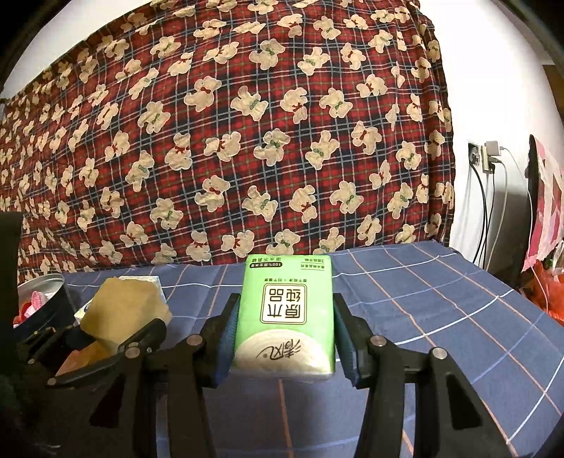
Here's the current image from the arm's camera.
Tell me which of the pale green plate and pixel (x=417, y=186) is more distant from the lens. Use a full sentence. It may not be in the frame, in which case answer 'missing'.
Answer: missing
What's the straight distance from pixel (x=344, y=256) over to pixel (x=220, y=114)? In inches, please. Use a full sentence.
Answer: Pixel (x=220, y=114) lies at a distance from pixel (x=344, y=256) of about 15.3 in.
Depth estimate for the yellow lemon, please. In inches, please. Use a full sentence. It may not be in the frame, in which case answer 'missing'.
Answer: missing
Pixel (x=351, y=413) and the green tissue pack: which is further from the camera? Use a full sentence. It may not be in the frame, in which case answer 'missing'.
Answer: As for pixel (x=351, y=413) and the green tissue pack, the farther away is pixel (x=351, y=413).
